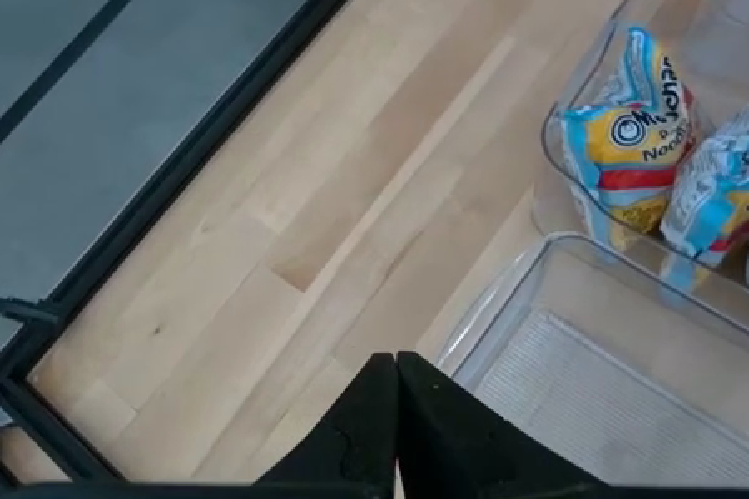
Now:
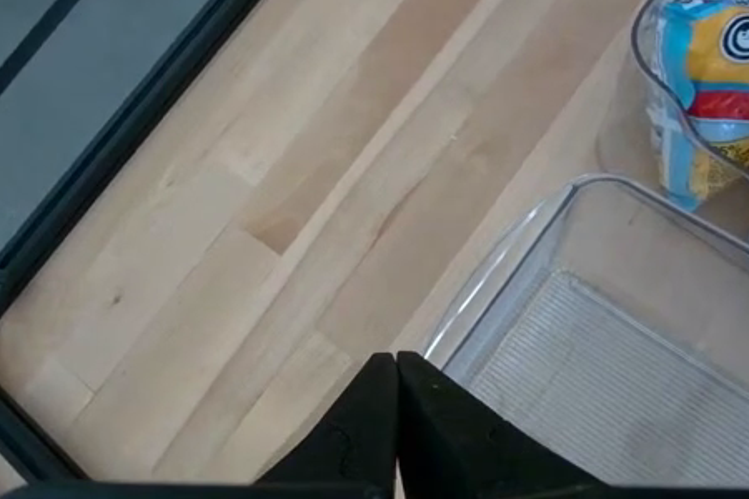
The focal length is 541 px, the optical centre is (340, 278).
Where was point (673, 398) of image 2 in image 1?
[632, 413]
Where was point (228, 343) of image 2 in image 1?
[257, 368]
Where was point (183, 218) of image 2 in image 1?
[217, 259]
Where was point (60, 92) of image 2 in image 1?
[66, 132]
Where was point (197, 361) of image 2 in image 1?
[230, 383]
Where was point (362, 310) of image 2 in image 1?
[373, 339]
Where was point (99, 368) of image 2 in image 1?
[142, 389]
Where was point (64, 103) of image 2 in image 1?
[69, 143]
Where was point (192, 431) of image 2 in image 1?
[225, 444]
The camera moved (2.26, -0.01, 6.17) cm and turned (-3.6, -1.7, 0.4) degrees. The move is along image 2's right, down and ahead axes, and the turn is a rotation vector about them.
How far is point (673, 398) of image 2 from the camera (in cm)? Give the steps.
Same point in image 1: (632, 413)
Lens distortion: small
With the camera's turn undone = (632, 413) rotated by (3.6, 1.7, -0.4) degrees = (650, 377)
Shift in x = 650 − 673 = -23 px
Pixels from centre = 650 − 340 = 310 px
Depth = (focal length × move right − pixels from centre × move ahead) ÷ shift = (541 × 2.26 − 310 × 6.17) ÷ (-23) = (1222.66 − 1912.7) ÷ (-23) = -690.04 ÷ (-23) = 30.0 cm
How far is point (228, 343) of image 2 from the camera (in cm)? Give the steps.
Same point in image 1: (257, 368)
Lens distortion: small
With the camera's turn undone = (257, 368) rotated by (3.6, 1.7, -0.4) degrees = (274, 334)
Shift in x = 274 − 228 = 46 px
Pixels from centre = 274 − 340 = -66 px
Depth = (focal length × move right − pixels from centre × move ahead) ÷ shift = (541 × 2.26 − (-66) × 6.17) ÷ 46 = (1222.66 − (-407.22)) ÷ 46 = 1629.88 ÷ 46 = 35.4 cm
